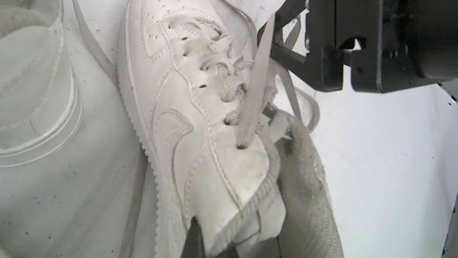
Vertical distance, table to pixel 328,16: 11.9 centimetres
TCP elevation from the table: 9.3 centimetres
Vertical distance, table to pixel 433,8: 14.8 centimetres
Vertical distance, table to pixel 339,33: 11.9 centimetres
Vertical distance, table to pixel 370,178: 0.0 centimetres
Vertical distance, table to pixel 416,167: 0.0 centimetres
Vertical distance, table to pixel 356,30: 12.7 centimetres
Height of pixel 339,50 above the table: 11.2 centimetres
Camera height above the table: 19.5 centimetres
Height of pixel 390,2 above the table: 14.2 centimetres
